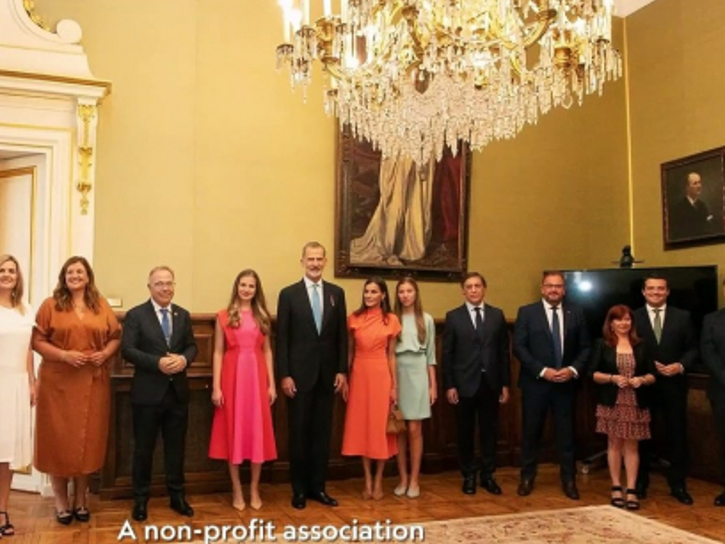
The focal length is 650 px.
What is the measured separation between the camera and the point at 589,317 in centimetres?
521

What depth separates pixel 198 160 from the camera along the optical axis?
4505 mm

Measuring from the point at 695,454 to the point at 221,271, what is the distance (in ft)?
12.1

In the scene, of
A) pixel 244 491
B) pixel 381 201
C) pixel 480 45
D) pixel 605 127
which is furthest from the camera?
pixel 605 127

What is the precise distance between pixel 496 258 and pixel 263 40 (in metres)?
2.52

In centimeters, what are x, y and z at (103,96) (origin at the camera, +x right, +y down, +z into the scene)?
(-170, -116, 415)

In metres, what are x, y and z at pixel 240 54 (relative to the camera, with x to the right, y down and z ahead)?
(-0.89, -1.57, 4.69)

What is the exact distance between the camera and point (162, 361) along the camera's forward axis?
11.2 ft

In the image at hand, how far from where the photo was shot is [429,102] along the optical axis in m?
3.32

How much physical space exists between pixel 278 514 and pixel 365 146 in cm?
273

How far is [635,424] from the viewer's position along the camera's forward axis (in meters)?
4.18

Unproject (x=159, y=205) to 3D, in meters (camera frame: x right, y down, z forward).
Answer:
(-1.40, -0.46, 4.36)

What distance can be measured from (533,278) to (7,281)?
13.4ft

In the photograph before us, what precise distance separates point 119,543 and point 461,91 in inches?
108

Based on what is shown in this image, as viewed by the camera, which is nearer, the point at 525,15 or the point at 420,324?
the point at 525,15

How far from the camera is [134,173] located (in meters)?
4.31

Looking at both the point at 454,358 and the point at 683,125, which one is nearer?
the point at 454,358

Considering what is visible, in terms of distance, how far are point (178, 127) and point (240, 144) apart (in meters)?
0.46

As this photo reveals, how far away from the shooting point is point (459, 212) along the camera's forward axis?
5.33 m

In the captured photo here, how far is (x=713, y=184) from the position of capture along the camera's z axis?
17.2ft

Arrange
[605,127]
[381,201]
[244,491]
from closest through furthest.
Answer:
[244,491] → [381,201] → [605,127]

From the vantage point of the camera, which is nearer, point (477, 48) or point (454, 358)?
point (477, 48)

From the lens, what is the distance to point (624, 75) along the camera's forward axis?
6.08 meters
